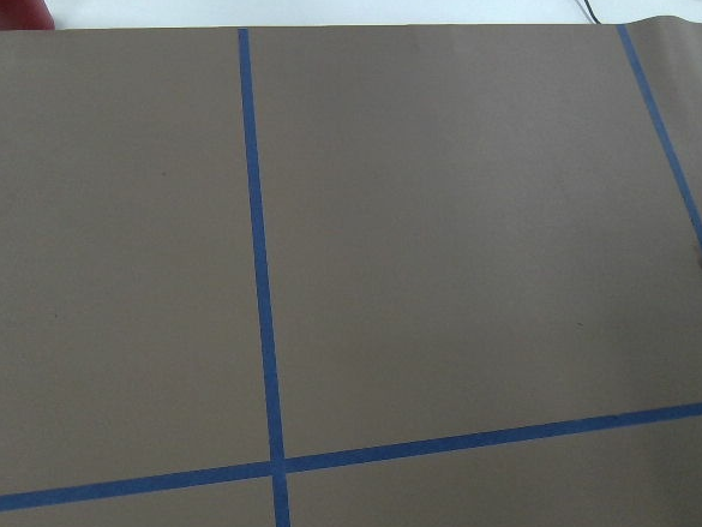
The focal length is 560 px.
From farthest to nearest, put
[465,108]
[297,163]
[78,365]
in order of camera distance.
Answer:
[465,108]
[297,163]
[78,365]

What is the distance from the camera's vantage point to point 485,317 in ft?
1.508

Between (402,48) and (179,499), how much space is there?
1.457 feet

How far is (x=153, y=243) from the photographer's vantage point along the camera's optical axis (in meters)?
0.446

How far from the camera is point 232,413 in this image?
407mm

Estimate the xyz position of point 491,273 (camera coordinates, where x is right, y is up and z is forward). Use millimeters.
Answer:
(119, -8, 475)

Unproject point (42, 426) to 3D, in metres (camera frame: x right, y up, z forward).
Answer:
(-0.216, -0.115, 0.387)

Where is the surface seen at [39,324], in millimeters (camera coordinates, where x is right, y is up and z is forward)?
(-232, -46, 412)

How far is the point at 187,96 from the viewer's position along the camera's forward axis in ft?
1.640

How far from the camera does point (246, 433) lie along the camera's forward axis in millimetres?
403

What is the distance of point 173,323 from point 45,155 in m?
0.184

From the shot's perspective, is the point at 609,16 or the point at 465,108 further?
the point at 609,16

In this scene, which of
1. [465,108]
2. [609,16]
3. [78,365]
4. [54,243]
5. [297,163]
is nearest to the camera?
[78,365]

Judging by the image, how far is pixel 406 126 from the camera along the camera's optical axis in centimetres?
51.9

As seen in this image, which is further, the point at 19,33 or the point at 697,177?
the point at 697,177

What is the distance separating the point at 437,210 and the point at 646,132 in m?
0.237

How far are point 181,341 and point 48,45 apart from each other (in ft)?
1.002

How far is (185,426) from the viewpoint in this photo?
1.311ft

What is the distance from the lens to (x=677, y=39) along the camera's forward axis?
0.598 m

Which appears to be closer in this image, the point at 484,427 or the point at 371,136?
the point at 484,427

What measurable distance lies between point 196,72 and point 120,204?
14.6cm

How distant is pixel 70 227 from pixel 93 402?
142mm

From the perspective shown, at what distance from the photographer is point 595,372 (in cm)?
45.5
